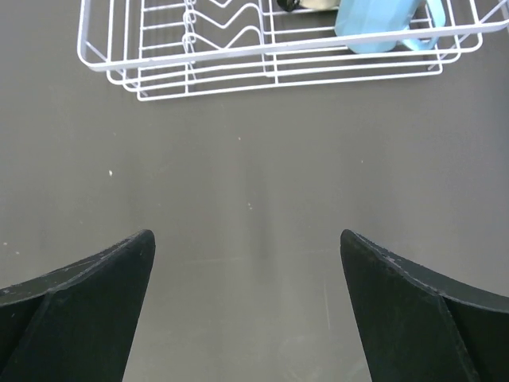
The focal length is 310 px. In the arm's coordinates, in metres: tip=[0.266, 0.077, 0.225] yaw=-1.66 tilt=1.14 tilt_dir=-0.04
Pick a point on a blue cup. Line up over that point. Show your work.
Blue cup: pixel (359, 16)
Where the gripper would land: (269, 260)
Gap right in the image: about 0.104 m
Gap up in the image: about 0.252 m
Image right, in the arm's axes = (cos(yaw), sin(yaw)) = (cos(-1.66), sin(-1.66)) = (-0.089, -0.996)
Image up, in the arm's axes = (-sin(yaw), cos(yaw)) = (0.996, -0.089)
Move = gap right * image right + gap up * image up = 0.104 * (-0.089, -0.996) + 0.252 * (0.996, -0.089) = (0.242, -0.126) m
New position = tip + move = (0.266, 0.077) + (0.242, -0.126) = (0.508, -0.049) m
Length of the move = sqrt(0.242^2 + (-0.126)^2) = 0.273 m
Lined up before the move (within 0.02 m)? 0.273 >= 0.02, so no
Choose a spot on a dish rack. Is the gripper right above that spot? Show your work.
Dish rack: pixel (165, 49)
Where the gripper would land: (269, 260)
Gap right in the image: about -0.138 m
Gap up in the image: about 0.278 m
Image right, in the arm's axes = (cos(yaw), sin(yaw)) = (cos(-1.66), sin(-1.66)) = (-0.089, -0.996)
Image up, in the arm's axes = (-sin(yaw), cos(yaw)) = (0.996, -0.089)
Move = gap right * image right + gap up * image up = -0.138 * (-0.089, -0.996) + 0.278 * (0.996, -0.089) = (0.289, 0.113) m
New position = tip + move = (0.266, 0.077) + (0.289, 0.113) = (0.555, 0.190) m
Length of the move = sqrt(0.289^2 + 0.113^2) = 0.310 m
Lined up (within 0.02 m)? 0.310 >= 0.02, so no
